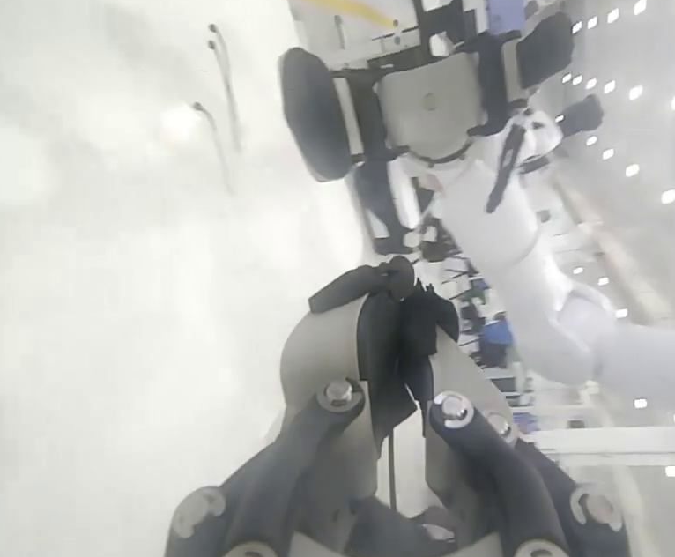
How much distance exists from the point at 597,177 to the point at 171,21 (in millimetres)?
7162

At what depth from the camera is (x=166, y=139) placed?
1.108 feet

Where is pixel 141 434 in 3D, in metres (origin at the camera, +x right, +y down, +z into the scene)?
(-0.121, 0.103, 0.272)

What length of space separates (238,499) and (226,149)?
1.218 feet

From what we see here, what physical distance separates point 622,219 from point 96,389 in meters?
7.094

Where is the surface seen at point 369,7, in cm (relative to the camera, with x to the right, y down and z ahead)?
(32.9, -225.1, 349.5)

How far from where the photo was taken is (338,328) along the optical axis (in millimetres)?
112

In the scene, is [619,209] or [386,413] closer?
[386,413]

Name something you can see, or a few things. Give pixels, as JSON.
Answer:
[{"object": "black zip tie", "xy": [375, 284]}]

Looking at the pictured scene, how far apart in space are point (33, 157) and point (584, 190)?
7.213 metres

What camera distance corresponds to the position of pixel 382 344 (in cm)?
11.4

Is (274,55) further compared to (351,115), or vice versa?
(274,55)

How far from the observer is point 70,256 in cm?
25.6

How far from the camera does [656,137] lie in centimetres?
507.3

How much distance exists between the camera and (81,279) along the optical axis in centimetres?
25.9

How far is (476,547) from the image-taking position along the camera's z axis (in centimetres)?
5.9

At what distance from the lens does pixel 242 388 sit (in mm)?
363

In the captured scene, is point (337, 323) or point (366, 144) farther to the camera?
point (366, 144)
